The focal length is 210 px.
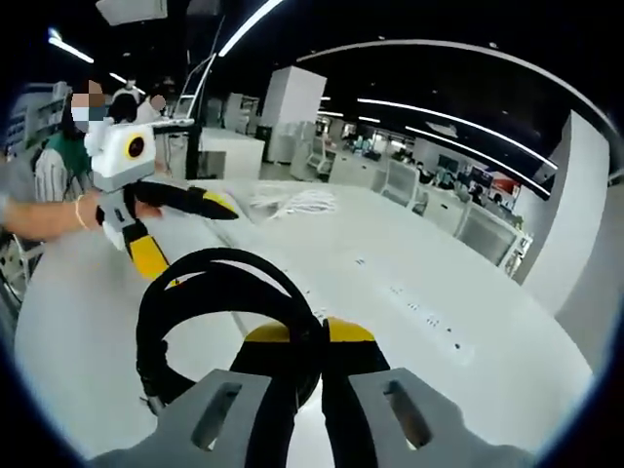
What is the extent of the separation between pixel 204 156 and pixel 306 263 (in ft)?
6.139

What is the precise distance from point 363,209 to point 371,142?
4157mm

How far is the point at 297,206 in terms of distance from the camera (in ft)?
1.593

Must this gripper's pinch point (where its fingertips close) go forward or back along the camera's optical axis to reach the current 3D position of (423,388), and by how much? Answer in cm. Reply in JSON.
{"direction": "back", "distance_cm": 8.1}

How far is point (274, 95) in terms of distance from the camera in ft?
13.640

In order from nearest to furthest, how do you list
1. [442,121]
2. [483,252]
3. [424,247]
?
1. [424,247]
2. [483,252]
3. [442,121]

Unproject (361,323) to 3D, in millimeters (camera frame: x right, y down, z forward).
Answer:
(64, 114, 239)

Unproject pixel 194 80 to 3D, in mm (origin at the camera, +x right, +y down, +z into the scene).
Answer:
(-433, -570, 515)

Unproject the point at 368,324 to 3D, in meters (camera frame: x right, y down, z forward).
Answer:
(0.074, 0.117, 0.240)

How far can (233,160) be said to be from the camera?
74.68 inches

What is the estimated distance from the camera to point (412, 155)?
4390mm

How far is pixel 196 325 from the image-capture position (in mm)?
179

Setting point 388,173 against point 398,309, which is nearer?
point 398,309

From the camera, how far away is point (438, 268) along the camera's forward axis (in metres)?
0.417

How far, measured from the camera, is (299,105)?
4.151m

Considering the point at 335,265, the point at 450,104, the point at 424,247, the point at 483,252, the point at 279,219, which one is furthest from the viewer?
the point at 450,104

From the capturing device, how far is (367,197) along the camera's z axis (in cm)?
82.2

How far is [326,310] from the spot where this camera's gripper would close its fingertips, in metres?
0.128

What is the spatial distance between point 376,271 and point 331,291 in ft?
0.376

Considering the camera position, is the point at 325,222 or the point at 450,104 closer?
the point at 325,222

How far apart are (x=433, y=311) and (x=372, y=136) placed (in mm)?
4842

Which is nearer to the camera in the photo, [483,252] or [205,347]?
[205,347]

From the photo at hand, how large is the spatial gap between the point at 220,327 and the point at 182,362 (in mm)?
60

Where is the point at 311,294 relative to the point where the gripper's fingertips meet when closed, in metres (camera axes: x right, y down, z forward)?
(-0.010, 0.027, 0.140)

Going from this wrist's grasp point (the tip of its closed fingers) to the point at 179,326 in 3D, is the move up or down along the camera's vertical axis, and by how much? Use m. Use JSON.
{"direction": "down", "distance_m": 0.043}

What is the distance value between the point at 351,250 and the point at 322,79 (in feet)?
17.246

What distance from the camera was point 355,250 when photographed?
1.326 ft
